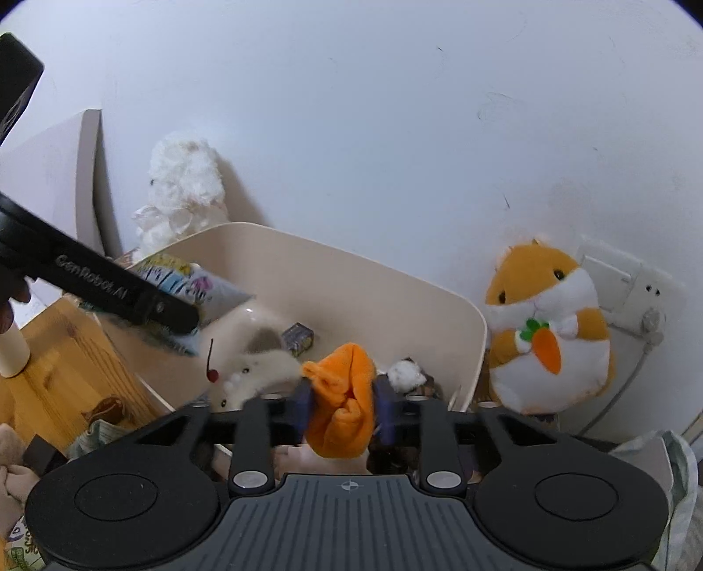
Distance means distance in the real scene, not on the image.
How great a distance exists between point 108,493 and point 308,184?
36.0cm

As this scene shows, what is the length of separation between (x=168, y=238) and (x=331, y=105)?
0.743 feet

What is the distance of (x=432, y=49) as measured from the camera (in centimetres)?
22.8

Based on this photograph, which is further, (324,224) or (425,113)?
(324,224)

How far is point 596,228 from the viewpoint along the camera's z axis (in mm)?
252

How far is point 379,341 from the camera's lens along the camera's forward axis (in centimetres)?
31.3

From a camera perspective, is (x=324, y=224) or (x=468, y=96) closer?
(x=468, y=96)

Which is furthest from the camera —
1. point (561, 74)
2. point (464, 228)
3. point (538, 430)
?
point (464, 228)

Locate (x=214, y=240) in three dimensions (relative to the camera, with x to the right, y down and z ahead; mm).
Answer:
(-143, -74, 329)

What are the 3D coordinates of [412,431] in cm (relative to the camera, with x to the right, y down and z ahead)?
(1.9, 3.6, 9.1)

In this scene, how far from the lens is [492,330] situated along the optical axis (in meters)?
0.284

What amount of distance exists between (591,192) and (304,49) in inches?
12.78

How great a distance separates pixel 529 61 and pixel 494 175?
0.408ft

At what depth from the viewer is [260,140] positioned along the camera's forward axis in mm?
346

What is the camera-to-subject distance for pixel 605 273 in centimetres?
26.4

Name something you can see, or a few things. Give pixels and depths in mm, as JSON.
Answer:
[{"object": "orange plush", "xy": [341, 398], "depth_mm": 118}]

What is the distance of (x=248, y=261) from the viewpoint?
0.352 meters

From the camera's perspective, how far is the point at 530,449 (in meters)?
0.063
